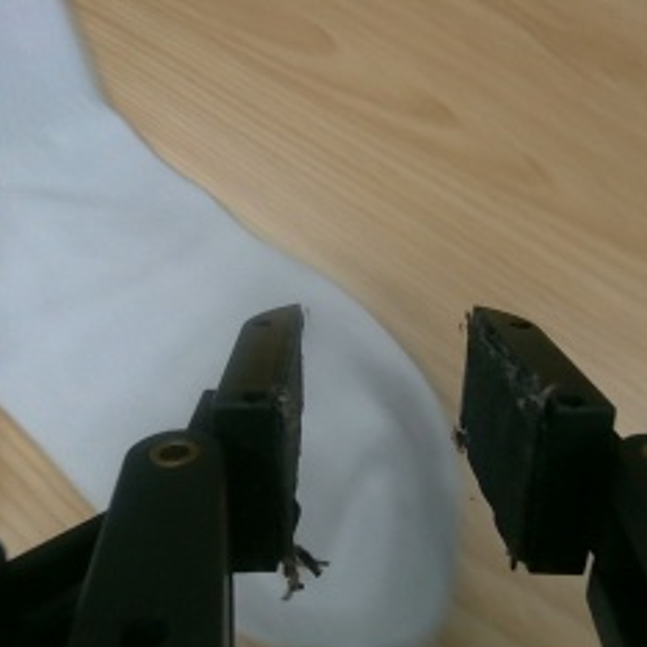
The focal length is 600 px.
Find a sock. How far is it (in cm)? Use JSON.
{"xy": [64, 264], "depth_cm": 17.5}
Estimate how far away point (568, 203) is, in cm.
19.3
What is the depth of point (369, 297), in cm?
17.7
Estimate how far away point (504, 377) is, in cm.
8.6
